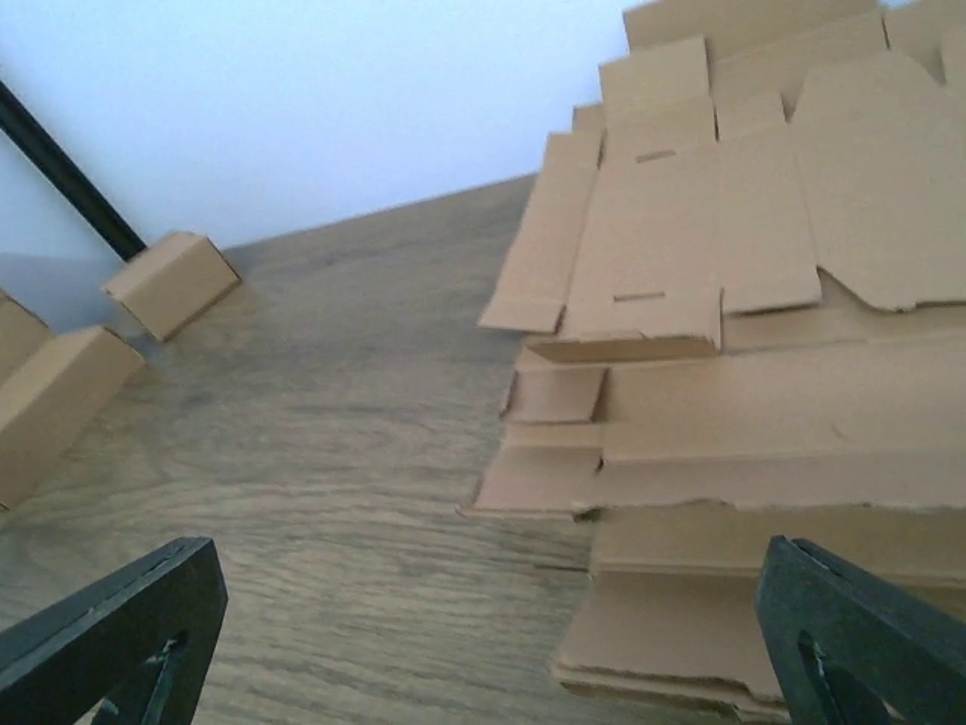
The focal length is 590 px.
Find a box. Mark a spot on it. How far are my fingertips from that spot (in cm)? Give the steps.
Where the fingertips would meet: at (489, 575), depth ~ 9.5 cm
Box: at (178, 275), depth ~ 62.7 cm
Forward = object depth - fingertip depth = 62.7 - 9.5 = 53.2 cm
Right of the fingertips ~ -32.4 cm
Down from the fingertips ~ -12.7 cm
Distance = sqrt(forward**2 + right**2 + down**2) = sqrt(53.2**2 + (-32.4)**2 + (-12.7)**2) = 63.6 cm
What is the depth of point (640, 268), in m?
0.373
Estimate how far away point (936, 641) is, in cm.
6.2
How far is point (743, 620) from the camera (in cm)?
19.5
